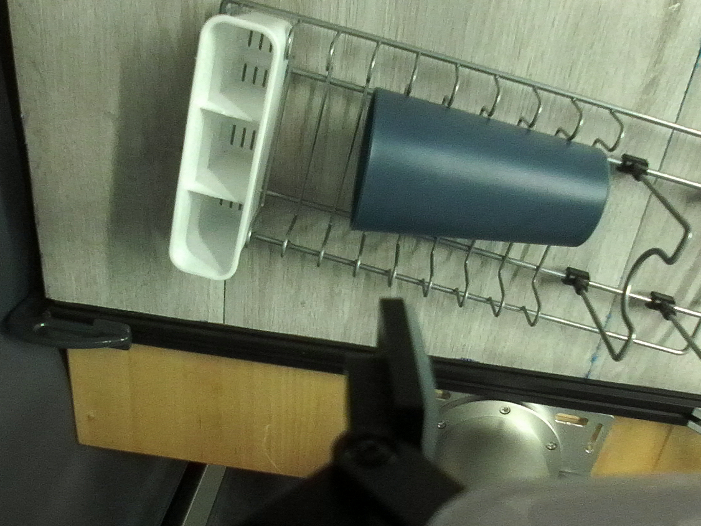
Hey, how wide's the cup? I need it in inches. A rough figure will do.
3 inches
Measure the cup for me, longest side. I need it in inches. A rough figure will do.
6 inches
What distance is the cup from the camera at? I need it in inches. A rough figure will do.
16 inches
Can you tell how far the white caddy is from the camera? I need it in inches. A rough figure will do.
16 inches
